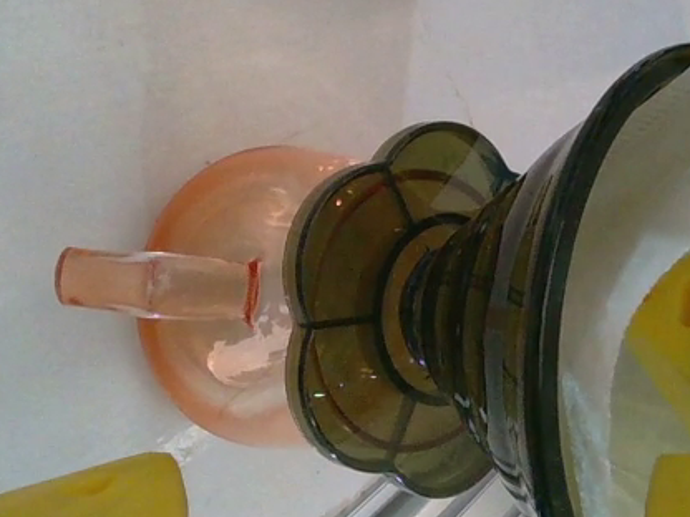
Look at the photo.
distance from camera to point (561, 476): 0.08 meters.
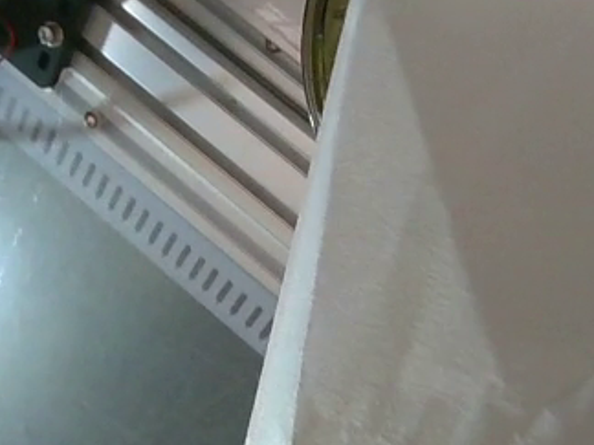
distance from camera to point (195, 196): 0.40 meters.
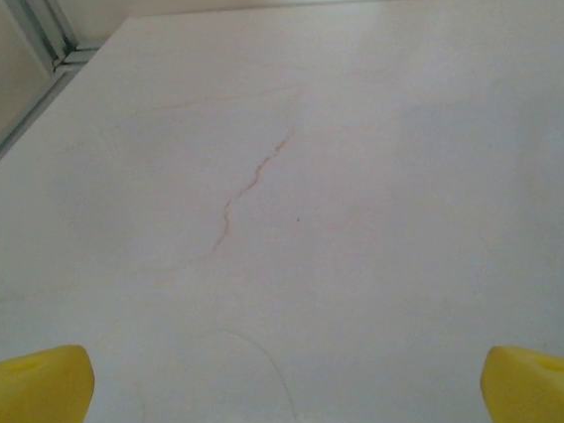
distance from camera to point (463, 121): 0.25 meters.
